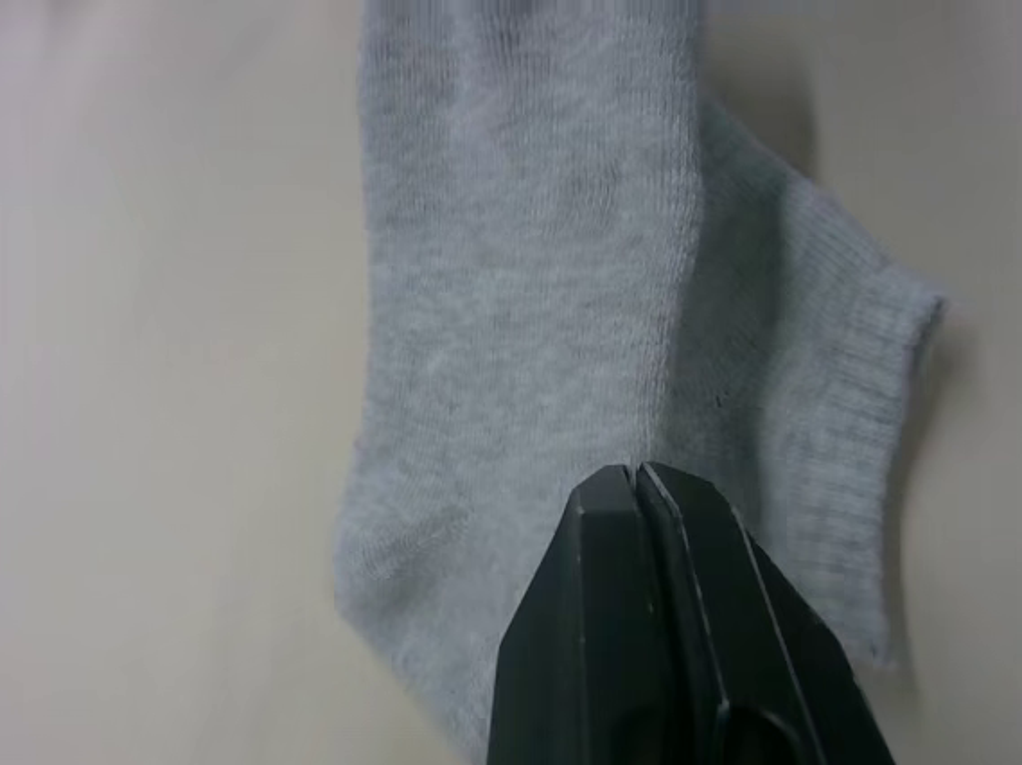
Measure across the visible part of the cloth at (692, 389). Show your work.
Actual span ≈ 10.5 cm
Edge pixels: (368, 373), (908, 400)
Apparent span = √((908 - 368)² + (400 - 373)²) = 541 px
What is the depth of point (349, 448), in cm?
16.9
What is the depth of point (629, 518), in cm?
7.4
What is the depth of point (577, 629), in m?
0.062
